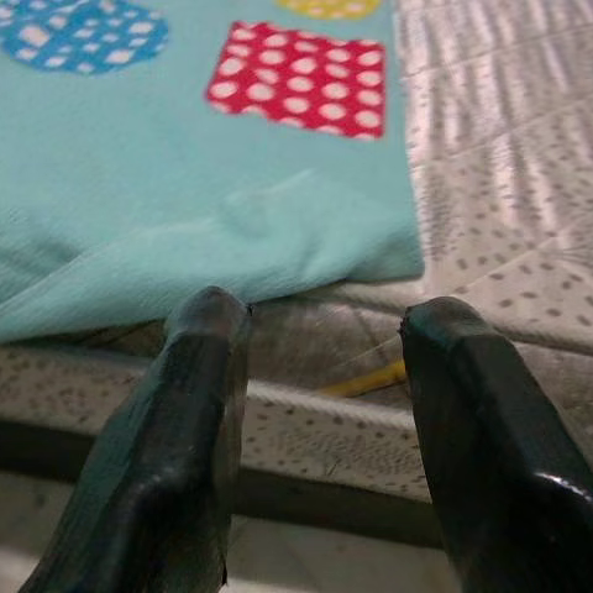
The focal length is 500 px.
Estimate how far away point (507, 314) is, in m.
0.284
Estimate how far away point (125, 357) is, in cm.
28.7
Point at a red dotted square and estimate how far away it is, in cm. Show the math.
Pixel: (302, 79)
Edges: (218, 65), (383, 92)
Size in the image = sqrt((383 - 218)^2 + (92 - 65)^2) = 167 px
True size ≈ 13.4 cm
Distance from the camera = focal length * true size / size in the image = 500 * 13.4 / 167 = 40.1 cm
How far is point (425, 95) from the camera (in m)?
0.421
